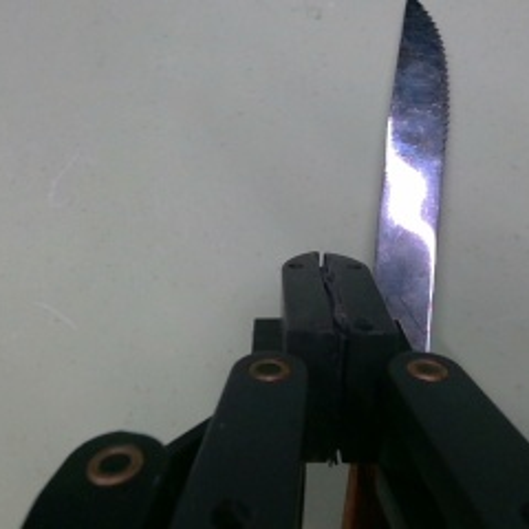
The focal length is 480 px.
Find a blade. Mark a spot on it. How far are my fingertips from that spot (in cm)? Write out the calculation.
Where the fingertips would meet: pixel (319, 291), depth: about 11.2 cm
Blade: pixel (415, 166), depth: about 12.4 cm
Ahead = object depth - fingertip depth = 12.4 - 11.2 = 1.2 cm
Right of the fingertips: about 2.6 cm
Down from the fingertips: about -3.2 cm
Total distance = sqrt(ahead^2 + right^2 + down^2) = sqrt(1.2^2 + 2.6^2 + (-3.2)^2) = 4.3 cm
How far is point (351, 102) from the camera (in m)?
0.134
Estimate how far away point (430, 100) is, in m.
0.129
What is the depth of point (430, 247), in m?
0.116
